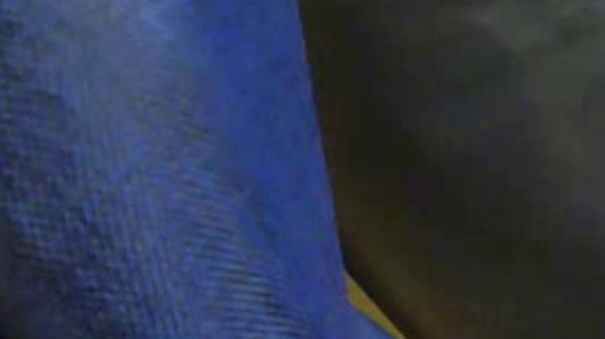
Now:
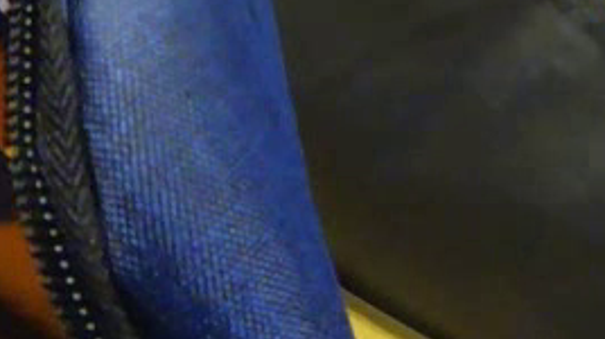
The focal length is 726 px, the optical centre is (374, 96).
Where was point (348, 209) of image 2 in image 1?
[359, 155]
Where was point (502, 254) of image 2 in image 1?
[500, 249]
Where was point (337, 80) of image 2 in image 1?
[414, 11]
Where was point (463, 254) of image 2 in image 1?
[460, 237]
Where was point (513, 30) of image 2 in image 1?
out of view
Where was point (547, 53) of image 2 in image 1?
out of view
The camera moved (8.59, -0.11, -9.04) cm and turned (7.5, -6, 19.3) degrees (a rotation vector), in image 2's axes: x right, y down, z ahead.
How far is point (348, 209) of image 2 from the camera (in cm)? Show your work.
In image 1: (359, 155)
Lens distortion: too large to triangulate
Depth ~ 56.8 cm
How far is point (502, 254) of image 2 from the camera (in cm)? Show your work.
In image 1: (500, 249)
Lens distortion: too large to triangulate
Depth ~ 57.1 cm
